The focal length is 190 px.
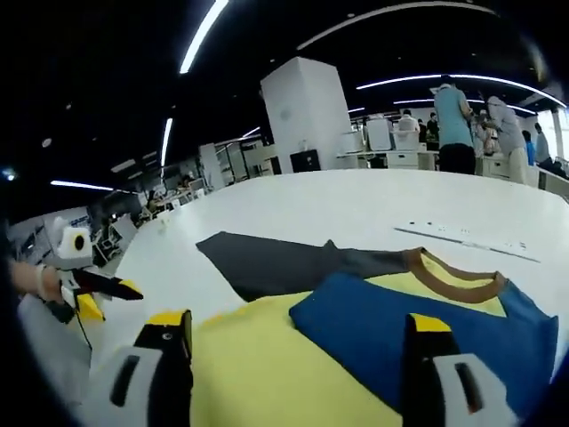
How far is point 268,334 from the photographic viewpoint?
0.517 ft

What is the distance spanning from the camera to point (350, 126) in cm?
280.9

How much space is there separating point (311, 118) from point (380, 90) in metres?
3.412

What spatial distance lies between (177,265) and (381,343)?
1.295 feet

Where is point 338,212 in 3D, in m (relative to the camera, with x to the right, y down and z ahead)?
(0.099, -0.034, 0.424)

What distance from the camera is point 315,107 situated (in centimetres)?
229.4

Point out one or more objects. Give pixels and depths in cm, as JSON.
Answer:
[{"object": "white pillar", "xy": [307, 111], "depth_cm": 230.5}, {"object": "brown collar", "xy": [449, 280], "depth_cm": 14.5}]

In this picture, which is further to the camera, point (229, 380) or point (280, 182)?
point (280, 182)

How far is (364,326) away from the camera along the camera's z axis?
5.52 inches

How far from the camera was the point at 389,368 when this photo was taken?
0.312 ft

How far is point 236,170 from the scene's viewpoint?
18.412 feet

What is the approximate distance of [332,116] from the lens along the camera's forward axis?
2.527 metres

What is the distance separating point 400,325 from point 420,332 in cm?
7.2

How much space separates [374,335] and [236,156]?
6.213 m

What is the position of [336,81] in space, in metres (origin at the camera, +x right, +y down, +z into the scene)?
(0.710, -2.516, 2.469)

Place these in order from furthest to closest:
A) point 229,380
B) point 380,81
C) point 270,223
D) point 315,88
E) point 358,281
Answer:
point 380,81, point 315,88, point 270,223, point 358,281, point 229,380

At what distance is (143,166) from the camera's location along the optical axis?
436.5 cm

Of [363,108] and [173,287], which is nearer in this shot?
[173,287]
